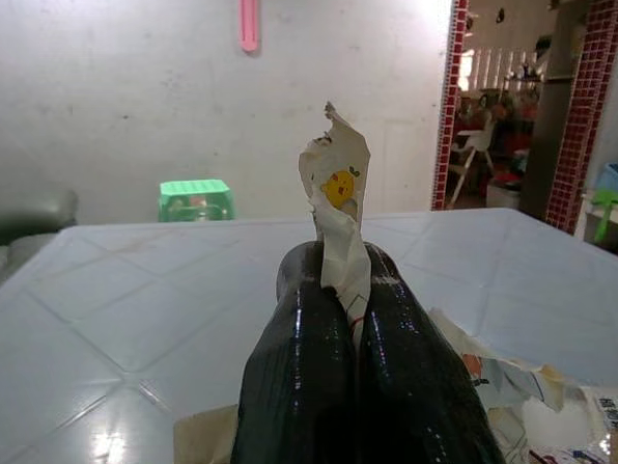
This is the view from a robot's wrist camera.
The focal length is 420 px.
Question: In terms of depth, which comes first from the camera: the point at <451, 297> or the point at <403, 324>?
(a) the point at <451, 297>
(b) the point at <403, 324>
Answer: b

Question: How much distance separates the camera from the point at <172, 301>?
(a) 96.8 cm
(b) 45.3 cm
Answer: b

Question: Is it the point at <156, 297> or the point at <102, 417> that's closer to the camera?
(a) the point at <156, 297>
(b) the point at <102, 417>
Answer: b

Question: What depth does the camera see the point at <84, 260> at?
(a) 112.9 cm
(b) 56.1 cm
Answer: b

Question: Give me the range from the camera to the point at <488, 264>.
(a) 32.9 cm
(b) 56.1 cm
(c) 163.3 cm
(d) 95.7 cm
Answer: b

